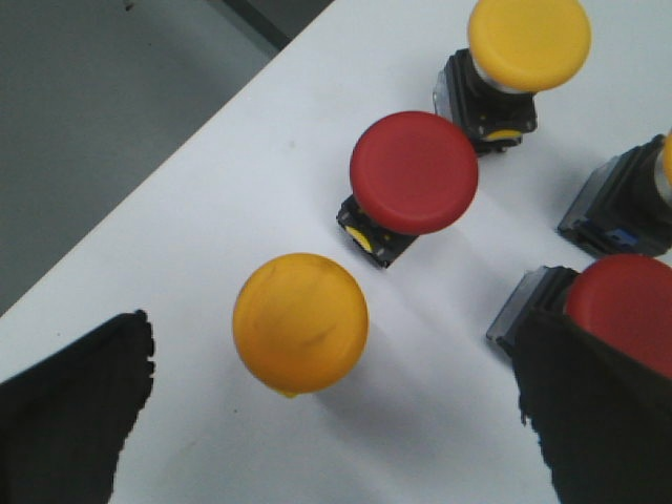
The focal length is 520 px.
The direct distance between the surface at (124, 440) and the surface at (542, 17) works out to 0.161 metres.
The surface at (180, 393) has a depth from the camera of 0.209 metres.
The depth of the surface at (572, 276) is 0.181 metres.
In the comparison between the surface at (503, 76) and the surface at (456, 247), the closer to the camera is the surface at (503, 76).
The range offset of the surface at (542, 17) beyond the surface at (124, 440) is 0.063 metres.
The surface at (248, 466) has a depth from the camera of 0.204 metres.
